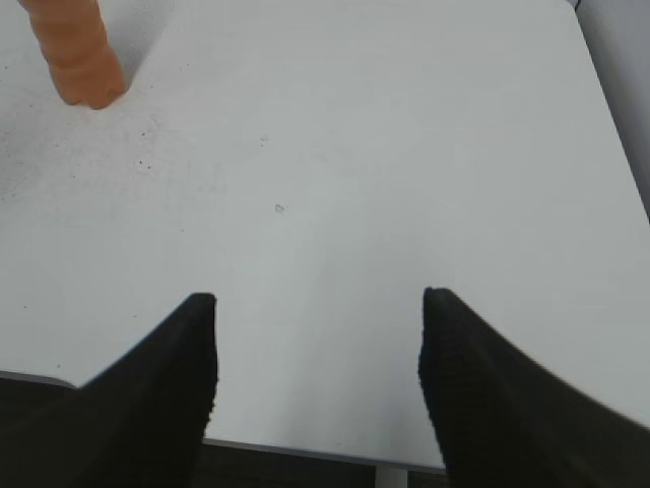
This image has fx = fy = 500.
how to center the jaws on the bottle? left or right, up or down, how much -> left: 19.7cm, then up: 5.2cm
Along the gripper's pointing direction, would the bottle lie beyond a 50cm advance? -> no
